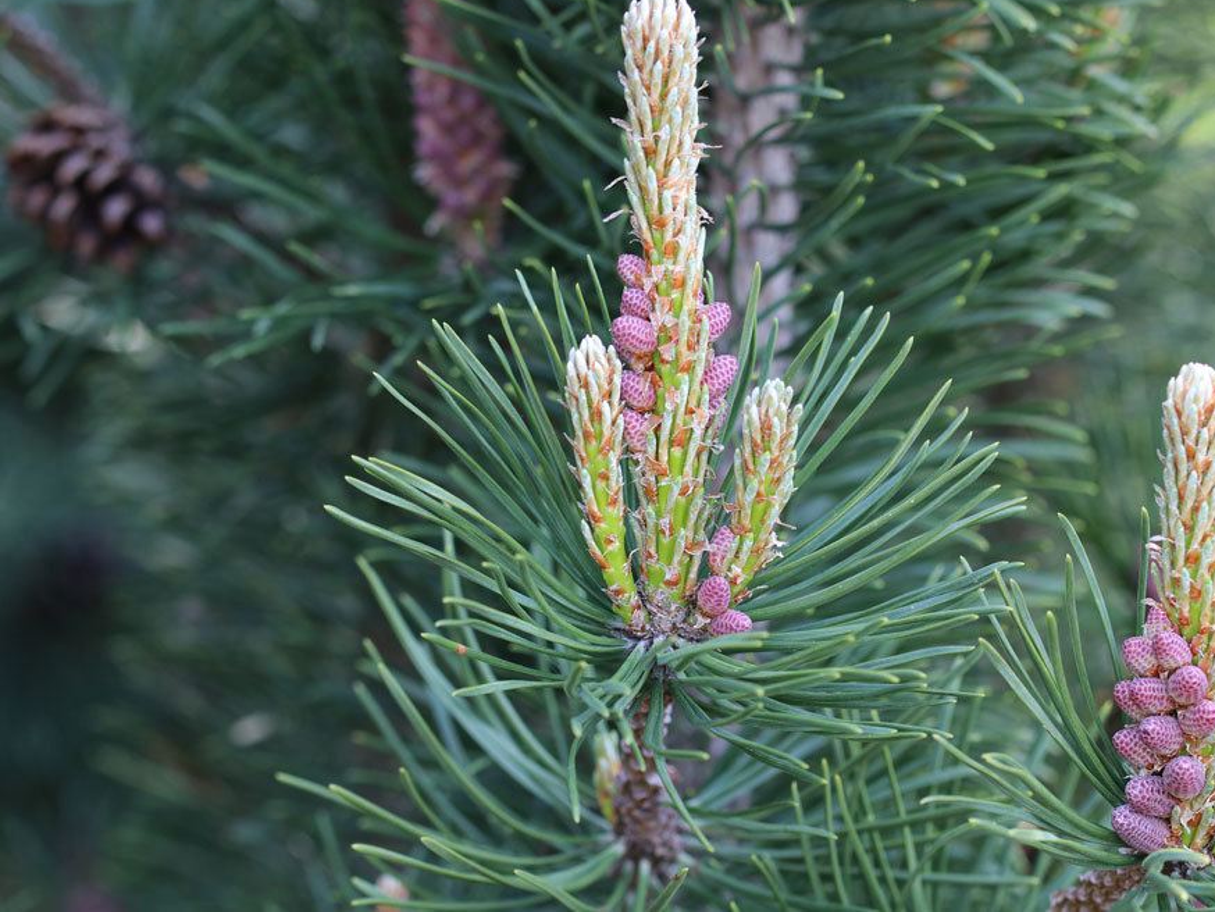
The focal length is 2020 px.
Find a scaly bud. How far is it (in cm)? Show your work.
Location: (601, 463)
Opposite edges: (587, 338), (626, 622)
Apparent size = sqrt((626 - 587)^2 + (622 - 338)^2) = 287 px
True size ≈ 4.5 cm
Distance = focal length * true size / apparent size = 2020 * 4.5 / 287 = 31.7 cm
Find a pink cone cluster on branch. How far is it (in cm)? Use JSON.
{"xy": [1203, 661], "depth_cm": 32.2}
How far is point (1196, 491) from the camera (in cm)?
31.5
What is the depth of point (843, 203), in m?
0.43
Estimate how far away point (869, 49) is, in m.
0.43
